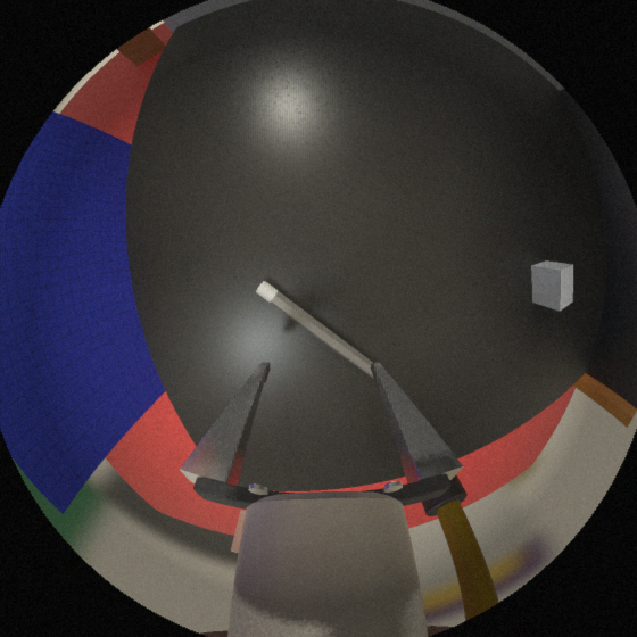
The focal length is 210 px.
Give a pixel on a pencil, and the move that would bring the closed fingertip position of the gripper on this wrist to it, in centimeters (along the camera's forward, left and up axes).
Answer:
[314, 327], offset (1.6, 0.4, 2.3)

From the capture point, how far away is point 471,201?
12.2cm

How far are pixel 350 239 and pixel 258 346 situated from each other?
10.2 cm

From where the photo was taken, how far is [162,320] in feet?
0.48

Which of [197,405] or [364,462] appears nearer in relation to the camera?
[197,405]

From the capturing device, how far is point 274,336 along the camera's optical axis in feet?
0.50

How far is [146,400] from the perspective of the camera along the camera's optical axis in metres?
0.40

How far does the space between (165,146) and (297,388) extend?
248 mm

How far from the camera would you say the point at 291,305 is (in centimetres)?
13.7

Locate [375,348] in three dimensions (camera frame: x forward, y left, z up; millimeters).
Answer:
(155, -44, -23)

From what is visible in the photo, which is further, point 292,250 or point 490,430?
point 490,430

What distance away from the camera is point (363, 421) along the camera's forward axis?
0.574 ft

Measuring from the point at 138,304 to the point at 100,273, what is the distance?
390mm

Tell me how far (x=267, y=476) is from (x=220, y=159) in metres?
0.33

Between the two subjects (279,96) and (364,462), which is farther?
(364,462)

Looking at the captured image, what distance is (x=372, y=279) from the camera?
0.14 meters

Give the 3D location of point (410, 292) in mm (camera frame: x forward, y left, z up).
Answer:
(143, -67, 19)

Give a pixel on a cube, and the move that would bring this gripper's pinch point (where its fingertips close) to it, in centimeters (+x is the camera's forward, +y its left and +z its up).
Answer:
(546, 284), offset (-0.5, -22.9, 6.2)

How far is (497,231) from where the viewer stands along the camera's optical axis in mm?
128
